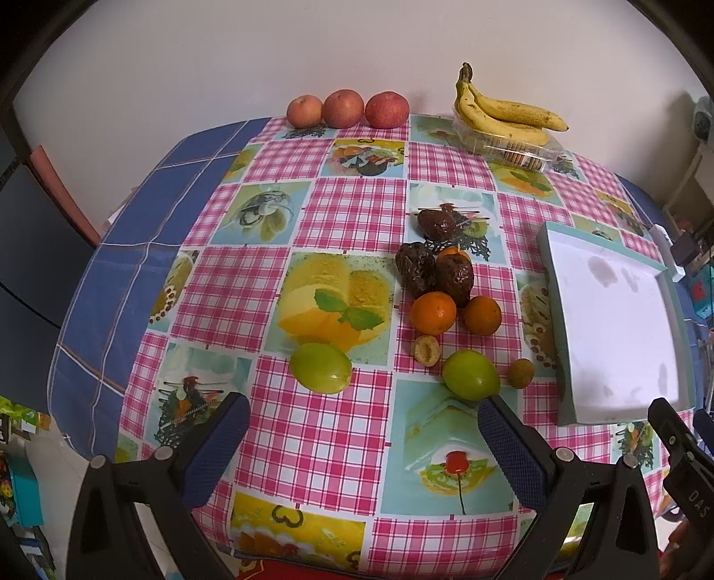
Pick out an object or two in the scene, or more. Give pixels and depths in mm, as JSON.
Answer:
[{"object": "pink checked cloth", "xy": [312, 428], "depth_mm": 209}]

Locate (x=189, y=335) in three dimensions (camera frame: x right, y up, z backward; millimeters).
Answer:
(-183, -23, -251)

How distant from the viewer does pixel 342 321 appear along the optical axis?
251 millimetres

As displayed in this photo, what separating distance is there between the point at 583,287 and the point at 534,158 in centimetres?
22.7

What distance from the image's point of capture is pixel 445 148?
374mm

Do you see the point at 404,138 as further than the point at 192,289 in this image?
Yes

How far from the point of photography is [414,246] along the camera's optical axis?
247 mm

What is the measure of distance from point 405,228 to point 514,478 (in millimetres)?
273

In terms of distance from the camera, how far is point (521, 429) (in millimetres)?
77

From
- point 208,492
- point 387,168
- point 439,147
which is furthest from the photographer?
point 439,147

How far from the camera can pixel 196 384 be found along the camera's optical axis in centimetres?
22.8

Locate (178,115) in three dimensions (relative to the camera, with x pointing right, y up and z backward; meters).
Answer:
(-0.467, 0.506, -0.440)

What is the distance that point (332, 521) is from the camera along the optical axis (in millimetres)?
169

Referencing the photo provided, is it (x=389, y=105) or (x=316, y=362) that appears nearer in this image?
(x=316, y=362)

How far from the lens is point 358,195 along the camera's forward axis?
0.32 metres

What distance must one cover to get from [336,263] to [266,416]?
16.5 cm

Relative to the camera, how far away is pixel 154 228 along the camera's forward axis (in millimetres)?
336

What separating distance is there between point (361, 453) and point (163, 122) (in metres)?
0.85
